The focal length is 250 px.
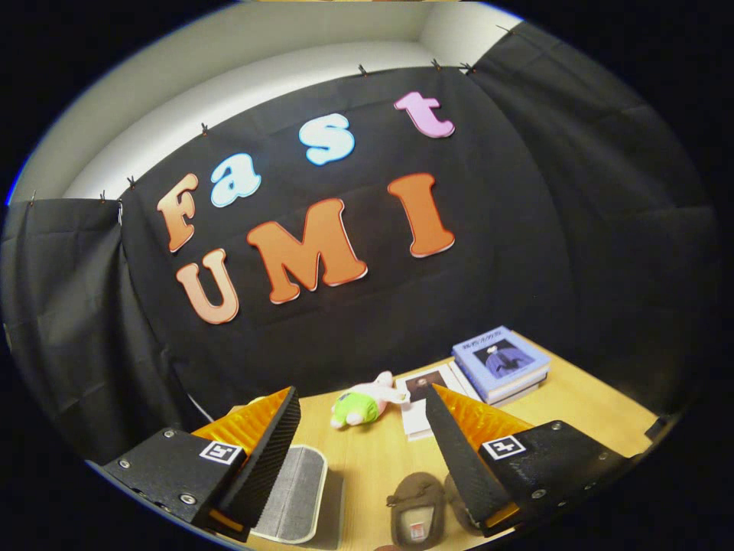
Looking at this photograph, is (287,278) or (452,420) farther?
(287,278)

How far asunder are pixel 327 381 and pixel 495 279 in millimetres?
762

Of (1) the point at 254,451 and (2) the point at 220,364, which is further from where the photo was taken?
(2) the point at 220,364

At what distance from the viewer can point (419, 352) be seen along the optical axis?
2.786 ft

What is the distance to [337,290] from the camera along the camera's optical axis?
835 mm

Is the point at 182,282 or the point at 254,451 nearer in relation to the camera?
the point at 254,451

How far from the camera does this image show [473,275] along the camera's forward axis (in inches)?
32.19

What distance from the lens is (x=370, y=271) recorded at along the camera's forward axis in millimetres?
825

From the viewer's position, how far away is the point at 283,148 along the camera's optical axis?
2.589 ft

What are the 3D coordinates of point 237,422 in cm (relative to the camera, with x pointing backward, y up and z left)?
(-8.7, -7.9, 6.1)

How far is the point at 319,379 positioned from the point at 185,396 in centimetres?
76.9

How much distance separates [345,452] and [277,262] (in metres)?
0.702

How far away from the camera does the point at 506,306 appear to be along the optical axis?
82.0cm

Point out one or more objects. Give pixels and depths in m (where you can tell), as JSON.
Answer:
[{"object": "black cloth wall", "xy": [554, 252], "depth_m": 0.776}, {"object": "light wooden table", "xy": [585, 405]}, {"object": "storage box", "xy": [294, 489]}, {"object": "small plush toy", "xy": [363, 403], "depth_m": 0.503}]

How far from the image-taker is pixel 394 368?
0.858 metres

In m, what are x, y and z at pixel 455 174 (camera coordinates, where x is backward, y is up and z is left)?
(-0.785, 0.410, -0.313)

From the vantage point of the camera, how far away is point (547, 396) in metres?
0.381

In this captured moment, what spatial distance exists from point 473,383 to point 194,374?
3.824ft
